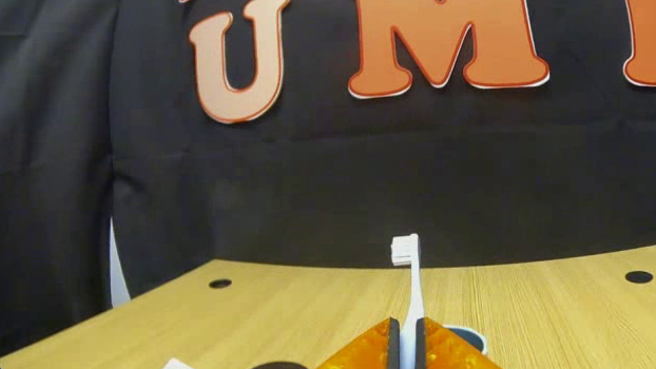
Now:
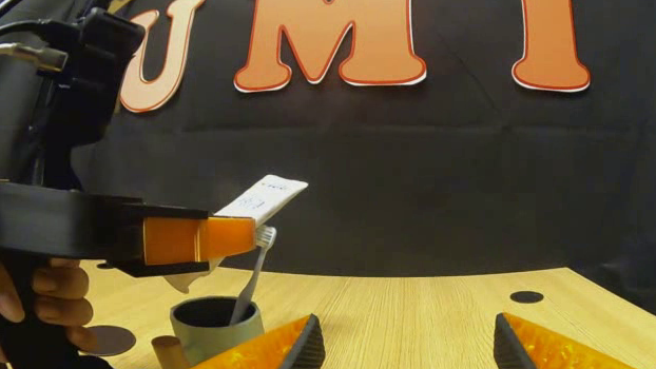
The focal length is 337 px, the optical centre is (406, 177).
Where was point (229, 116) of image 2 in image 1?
[341, 123]
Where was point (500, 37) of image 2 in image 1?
[608, 35]
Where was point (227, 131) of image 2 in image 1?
[346, 137]
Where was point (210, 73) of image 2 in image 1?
[311, 78]
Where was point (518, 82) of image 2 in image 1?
[629, 80]
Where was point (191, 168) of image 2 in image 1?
[308, 175]
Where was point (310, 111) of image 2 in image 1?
[431, 114]
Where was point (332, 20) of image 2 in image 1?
[448, 21]
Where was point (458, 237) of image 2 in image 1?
[578, 225]
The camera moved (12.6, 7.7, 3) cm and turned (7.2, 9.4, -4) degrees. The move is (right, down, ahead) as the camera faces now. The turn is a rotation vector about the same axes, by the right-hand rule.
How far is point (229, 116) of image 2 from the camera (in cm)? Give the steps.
Match in image 1: (341, 123)
Lens distortion: too large to triangulate
Depth by eye ≈ 54.5 cm
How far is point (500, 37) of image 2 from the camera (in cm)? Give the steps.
Match in image 1: (608, 35)
Lens distortion: too large to triangulate
Depth by eye ≈ 50.5 cm
